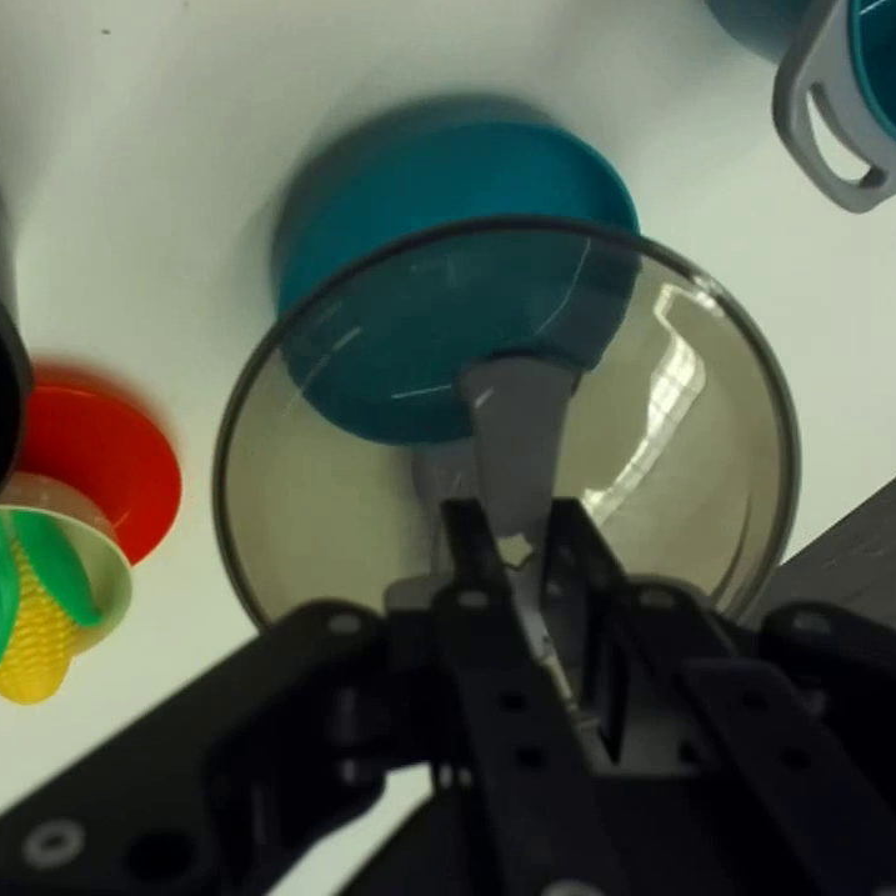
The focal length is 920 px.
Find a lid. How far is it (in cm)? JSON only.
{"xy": [595, 394], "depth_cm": 17.8}
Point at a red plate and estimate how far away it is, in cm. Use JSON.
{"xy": [95, 444], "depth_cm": 30.2}
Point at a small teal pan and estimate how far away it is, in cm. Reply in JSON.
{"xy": [461, 160], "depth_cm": 26.8}
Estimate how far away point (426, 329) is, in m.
0.18
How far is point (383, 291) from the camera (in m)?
0.18
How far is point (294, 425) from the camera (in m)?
0.18
